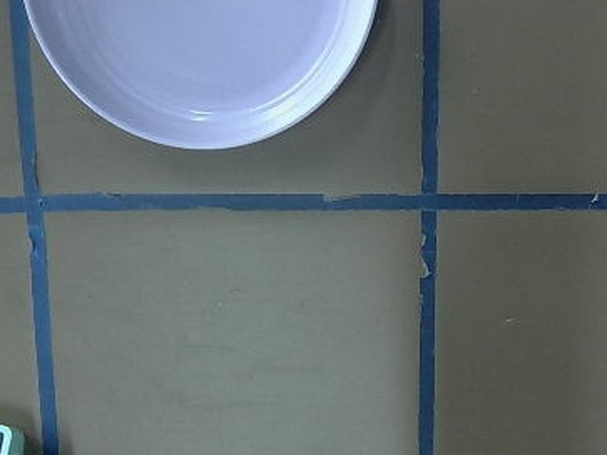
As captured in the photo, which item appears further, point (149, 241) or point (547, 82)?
point (149, 241)

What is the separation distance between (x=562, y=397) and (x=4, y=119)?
0.386 meters

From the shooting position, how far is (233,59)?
1.565ft

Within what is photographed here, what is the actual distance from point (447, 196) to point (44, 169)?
0.247 metres

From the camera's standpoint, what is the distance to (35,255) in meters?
0.503

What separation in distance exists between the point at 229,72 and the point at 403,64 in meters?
0.104

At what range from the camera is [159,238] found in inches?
19.46

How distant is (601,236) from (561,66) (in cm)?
10.6

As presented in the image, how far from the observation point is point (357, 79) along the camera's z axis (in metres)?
0.473

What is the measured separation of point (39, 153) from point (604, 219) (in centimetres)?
34.8

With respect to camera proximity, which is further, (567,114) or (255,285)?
(255,285)

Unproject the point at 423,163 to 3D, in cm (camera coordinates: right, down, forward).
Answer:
(7.3, -3.9, 47.3)

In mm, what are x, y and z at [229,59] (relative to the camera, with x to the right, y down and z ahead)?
(-43, -99, 477)

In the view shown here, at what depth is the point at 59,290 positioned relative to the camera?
504 millimetres

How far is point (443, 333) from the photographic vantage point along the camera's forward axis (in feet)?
1.575

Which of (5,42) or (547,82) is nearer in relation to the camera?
(547,82)

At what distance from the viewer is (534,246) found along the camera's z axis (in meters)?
0.470

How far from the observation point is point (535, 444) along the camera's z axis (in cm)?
47.9

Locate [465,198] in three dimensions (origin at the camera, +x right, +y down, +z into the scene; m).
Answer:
(0.100, -0.018, 0.472)

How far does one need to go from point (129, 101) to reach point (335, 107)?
4.72 inches

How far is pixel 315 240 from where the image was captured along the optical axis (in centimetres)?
48.4
